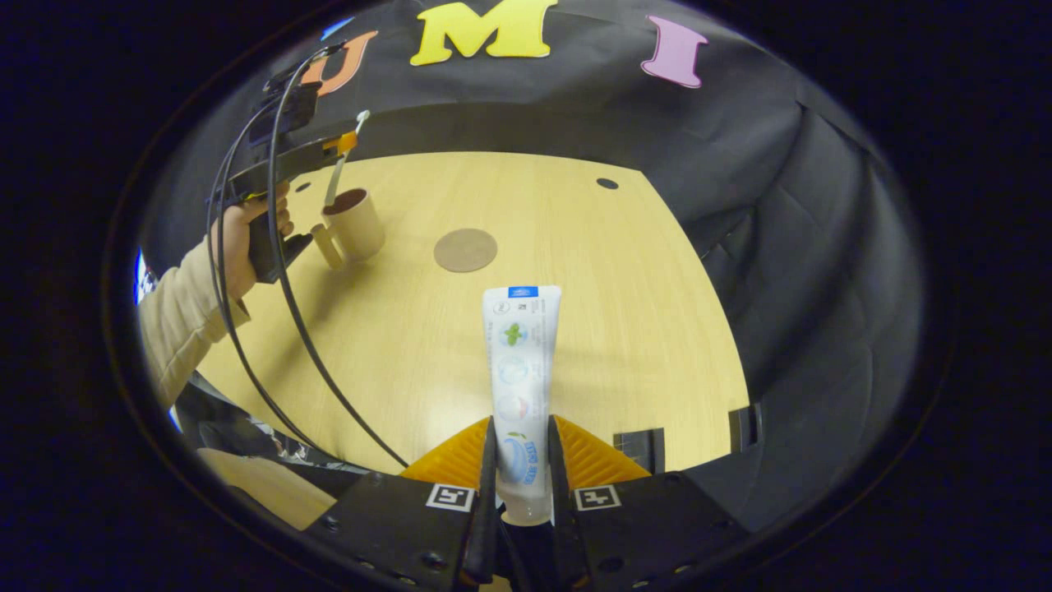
<question>Figure out whether the round brown coaster at (465, 249) or the tan cup at (353, 222) is nearer the camera.</question>
<answer>the tan cup</answer>
<question>How wide does the hand have to open to take the round brown coaster at (465, 249) in m?</question>
<answer>0.09 m</answer>
<question>The wooden desktop at (394, 329) and the white toothpaste tube at (519, 370): which of them is farther from the lens?</question>
<answer>the wooden desktop</answer>
